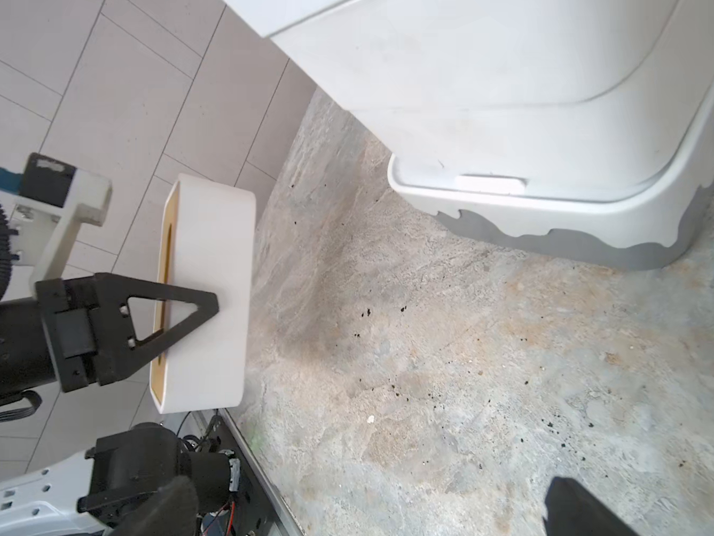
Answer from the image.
Input: Under 40 cm from the camera, the point at (657, 511)?
(A) Yes
(B) No
Output: A
Input: Calculate the distance from the point at (244, 465) to the point at (231, 365).
(A) 41.0 cm
(B) 20.5 cm
Output: B
Input: How far back from the lens is the point at (569, 63)?
(A) 20.1 cm
(B) 11.4 cm
Output: B
Input: ok so the point at (244, 465) and the point at (231, 365), which one is further away from the camera in this shot
(A) the point at (231, 365)
(B) the point at (244, 465)
Output: B
Input: From where the camera sits, does the point at (705, 497) lie nearer than the point at (269, 464)?
(A) No
(B) Yes
Output: B
Input: How far off is the point at (100, 153) from whoever took this picture?
(A) 37.5 cm
(B) 58.4 cm
Output: B
Input: How far is the point at (569, 63) to the point at (269, 464)?
(A) 44.7 cm
(B) 339.4 cm
(C) 172.7 cm
(D) 87.9 cm
Output: A
